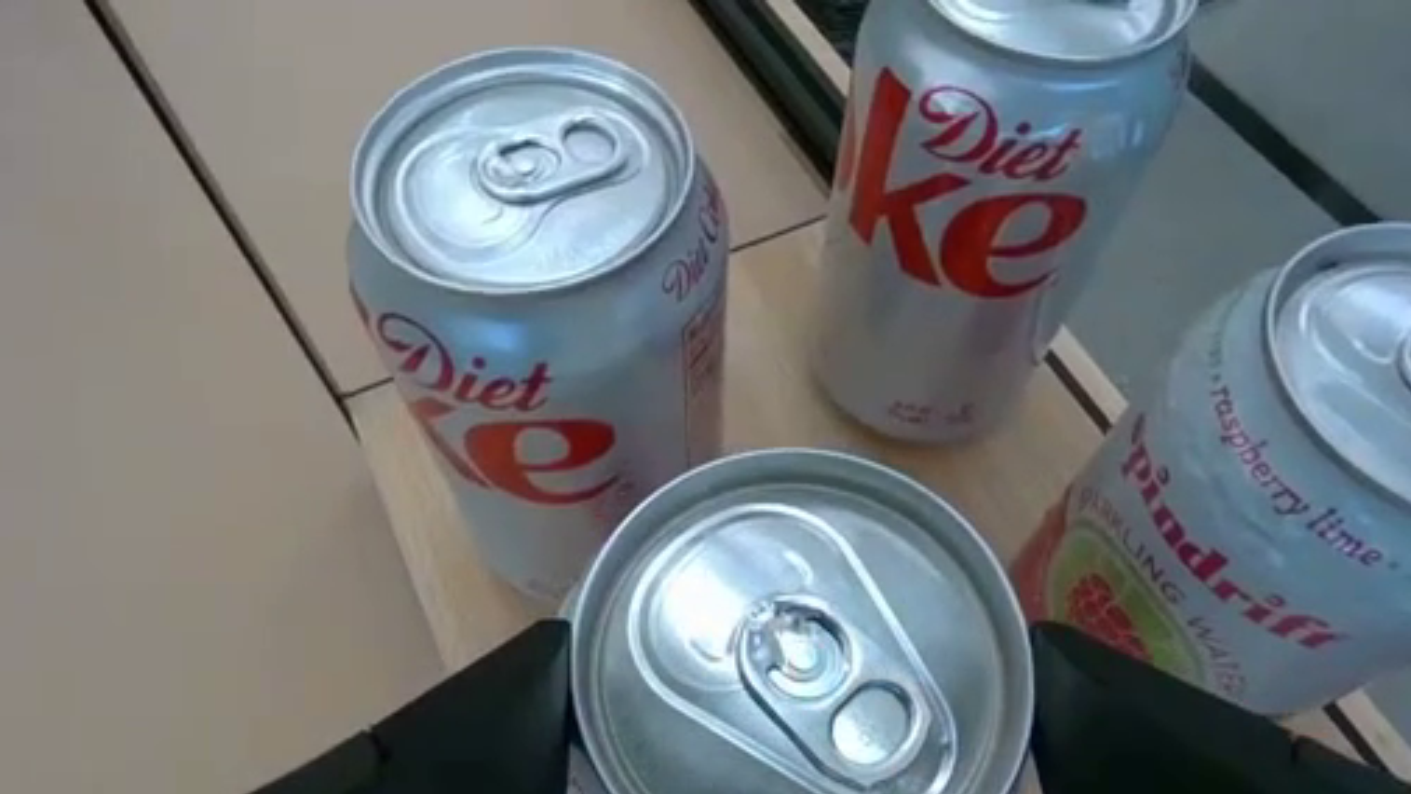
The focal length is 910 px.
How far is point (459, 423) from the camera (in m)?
0.156
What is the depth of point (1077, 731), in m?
0.092
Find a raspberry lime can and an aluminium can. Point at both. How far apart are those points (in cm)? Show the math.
Raspberry lime can: pixel (1336, 462), depth ~ 12.4 cm
Aluminium can: pixel (797, 703), depth ~ 10.5 cm
Difference in the image plane ~ 8.1 cm
Depth difference = 12.4 - 10.5 = 1.9 cm
Distance = sqrt(difference in the image plane**2 + depth difference**2) = sqrt(8.1**2 + 1.9**2) = 8.3 cm
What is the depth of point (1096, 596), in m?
0.177
